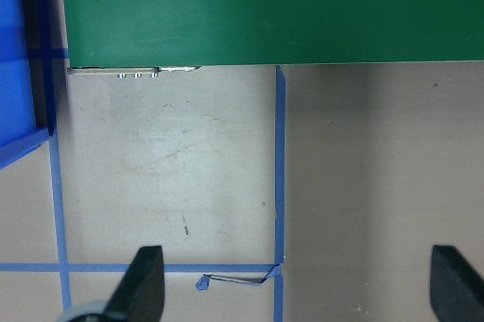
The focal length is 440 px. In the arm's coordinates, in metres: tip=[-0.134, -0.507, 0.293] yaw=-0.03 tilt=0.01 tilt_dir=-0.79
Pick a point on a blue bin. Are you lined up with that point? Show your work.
Blue bin: at (1, 132)
Going straight down, the gripper lands at: (280, 118)
Offset right in the picture ≈ -0.251 m
Offset up in the picture ≈ 0.004 m
Picture right, in the arm's axes = (cos(yaw), sin(yaw)) = (cos(-0.03), sin(-0.03)) = (1.000, -0.030)
Picture up, in the arm's axes = (-sin(yaw), cos(yaw)) = (0.030, 1.000)
Move = offset right × picture right + offset up × picture up = -0.251 × (1.000, -0.030) + 0.004 × (0.030, 1.000) = (-0.251, 0.012) m
New position = tip + move = (-0.134, -0.507) + (-0.251, 0.012) = (-0.385, -0.495) m
Length of the move = √((-0.251)² + 0.012²) = 0.251 m
Lined up (within 0.02 m)? 0.251 ≥ 0.02, so no
